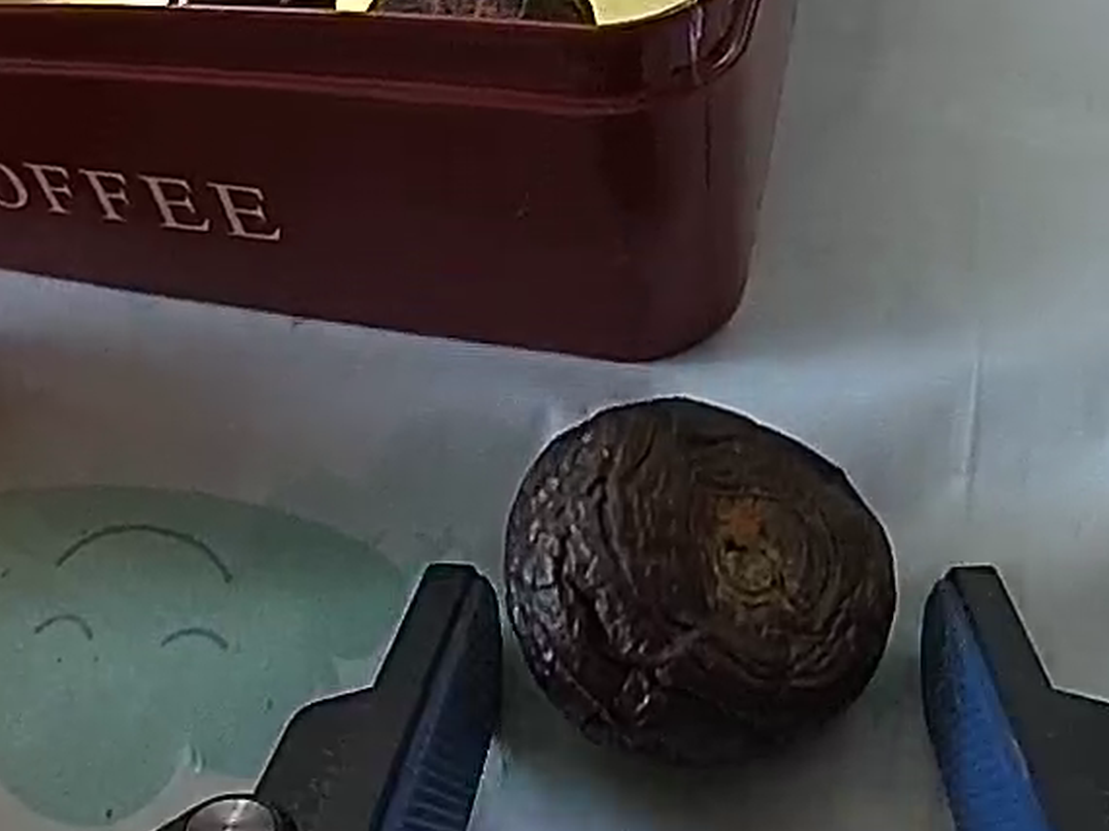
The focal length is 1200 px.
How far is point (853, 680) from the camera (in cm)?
11.0
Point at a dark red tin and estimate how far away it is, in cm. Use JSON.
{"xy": [251, 222], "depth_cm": 14.1}
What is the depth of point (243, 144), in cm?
13.1
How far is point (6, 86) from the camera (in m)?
0.129
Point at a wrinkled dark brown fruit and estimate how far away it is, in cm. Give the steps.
Pixel: (702, 575)
Endpoints: (504, 531), (888, 643)
Span in the image = √((888 - 504)² + (643 - 531)²) = 400 px
True span ≈ 3.8 cm
Depth = focal length · true span / span in the image = 1200 · 3.8 / 400 = 11.4 cm
